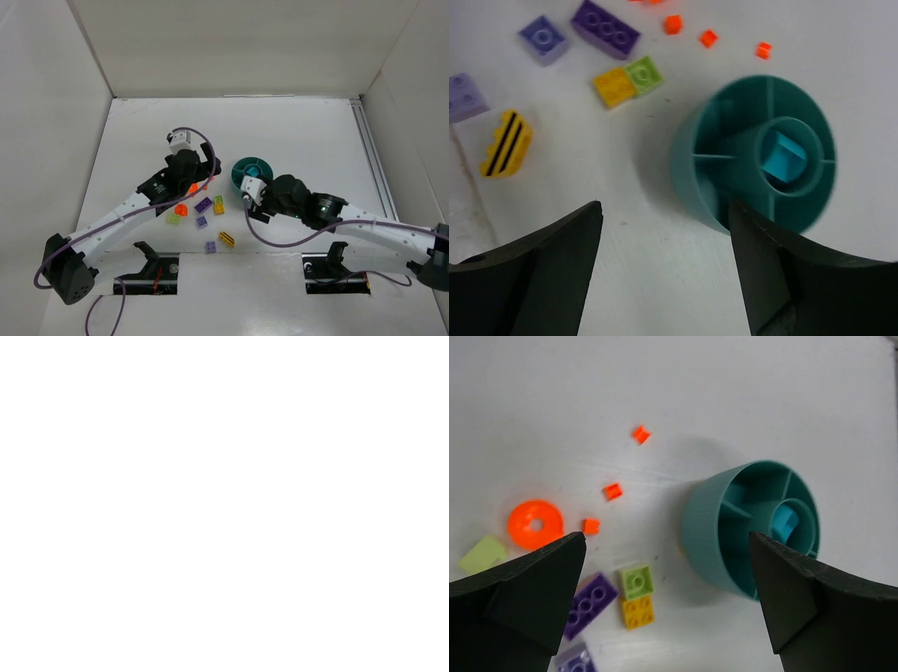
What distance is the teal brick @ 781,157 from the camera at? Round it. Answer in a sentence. Looking through the camera, the teal brick @ 781,157 is about 23 centimeters away.
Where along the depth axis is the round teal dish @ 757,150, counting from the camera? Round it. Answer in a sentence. Looking through the camera, the round teal dish @ 757,150 is about 21 centimeters away.
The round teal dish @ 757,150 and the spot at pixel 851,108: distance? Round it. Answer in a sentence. The 3D distance between the round teal dish @ 757,150 and the spot at pixel 851,108 comes to 28 centimeters.
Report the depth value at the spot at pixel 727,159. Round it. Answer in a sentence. In camera coordinates, the spot at pixel 727,159 has a depth of 23 centimeters.
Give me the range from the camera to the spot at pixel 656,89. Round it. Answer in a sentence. Seen from the camera, the spot at pixel 656,89 lies at a depth of 31 centimeters.
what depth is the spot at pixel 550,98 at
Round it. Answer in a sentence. The estimated depth of the spot at pixel 550,98 from the camera is 28 centimeters.
